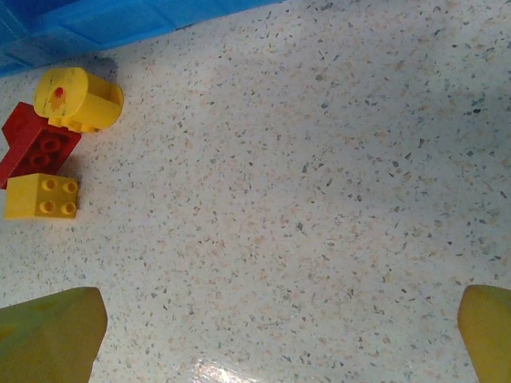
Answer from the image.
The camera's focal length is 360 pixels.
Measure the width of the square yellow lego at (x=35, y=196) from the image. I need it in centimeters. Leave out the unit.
3.1
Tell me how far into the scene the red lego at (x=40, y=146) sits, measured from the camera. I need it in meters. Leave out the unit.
0.272
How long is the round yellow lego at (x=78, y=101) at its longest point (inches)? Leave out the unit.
2.7
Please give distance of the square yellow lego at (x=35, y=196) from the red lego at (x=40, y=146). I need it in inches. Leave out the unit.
1.7
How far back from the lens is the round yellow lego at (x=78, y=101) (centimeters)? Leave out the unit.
24.7
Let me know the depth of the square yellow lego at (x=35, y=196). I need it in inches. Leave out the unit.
9.9
